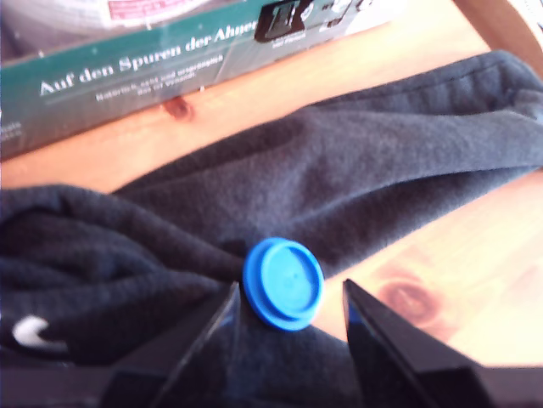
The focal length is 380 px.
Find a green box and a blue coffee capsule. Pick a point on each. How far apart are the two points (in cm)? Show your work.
Green box: pixel (127, 81), depth ≈ 15.1 cm
Blue coffee capsule: pixel (283, 283), depth ≈ 13.9 cm
Offset across the image ≈ 9.8 cm
Depth offset = 15.1 - 13.9 = 1.2 cm
Distance = √(offset across the image² + depth offset²) = √(9.8² + 1.2²) = 9.9 cm
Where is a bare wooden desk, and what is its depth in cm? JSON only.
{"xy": [424, 280], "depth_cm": 18.4}
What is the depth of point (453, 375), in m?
0.06
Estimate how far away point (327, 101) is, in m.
0.19
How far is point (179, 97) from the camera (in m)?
0.18
